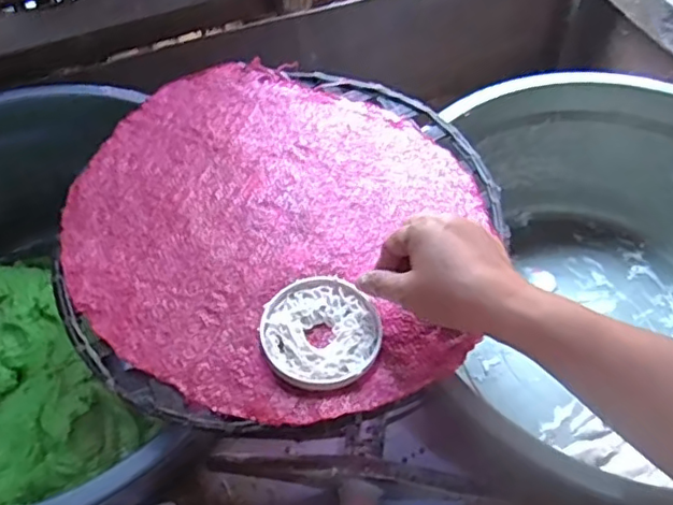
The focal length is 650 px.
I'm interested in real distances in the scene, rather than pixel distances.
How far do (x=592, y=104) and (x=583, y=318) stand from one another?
34.0 centimetres

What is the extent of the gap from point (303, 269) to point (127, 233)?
0.146 m

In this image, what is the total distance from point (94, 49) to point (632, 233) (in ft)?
2.096

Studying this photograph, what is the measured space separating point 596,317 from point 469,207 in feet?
0.611

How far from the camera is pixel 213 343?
0.470 meters

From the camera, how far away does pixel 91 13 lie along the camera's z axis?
2.430ft

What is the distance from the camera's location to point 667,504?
407mm

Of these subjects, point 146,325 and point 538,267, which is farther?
point 538,267

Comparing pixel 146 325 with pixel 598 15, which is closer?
pixel 146 325

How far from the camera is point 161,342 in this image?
467 mm

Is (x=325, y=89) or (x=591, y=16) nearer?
(x=325, y=89)

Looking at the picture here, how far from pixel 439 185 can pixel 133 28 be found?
40.8 cm

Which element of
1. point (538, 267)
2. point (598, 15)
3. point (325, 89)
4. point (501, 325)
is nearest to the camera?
point (501, 325)

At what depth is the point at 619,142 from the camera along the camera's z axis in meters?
0.672

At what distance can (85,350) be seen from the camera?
1.499 ft

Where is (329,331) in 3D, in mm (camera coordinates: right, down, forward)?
(-5, 58, 474)

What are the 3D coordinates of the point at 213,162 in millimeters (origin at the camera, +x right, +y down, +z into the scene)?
(-109, -79, 575)

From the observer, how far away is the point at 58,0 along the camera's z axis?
0.777 m

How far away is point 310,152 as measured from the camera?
0.585 m

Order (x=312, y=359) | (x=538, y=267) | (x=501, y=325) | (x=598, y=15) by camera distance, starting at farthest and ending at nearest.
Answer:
(x=598, y=15) > (x=538, y=267) > (x=312, y=359) > (x=501, y=325)

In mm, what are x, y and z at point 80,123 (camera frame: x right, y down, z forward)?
(-259, -131, 654)

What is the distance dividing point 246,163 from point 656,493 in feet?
1.314

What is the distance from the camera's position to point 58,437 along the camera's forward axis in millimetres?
546
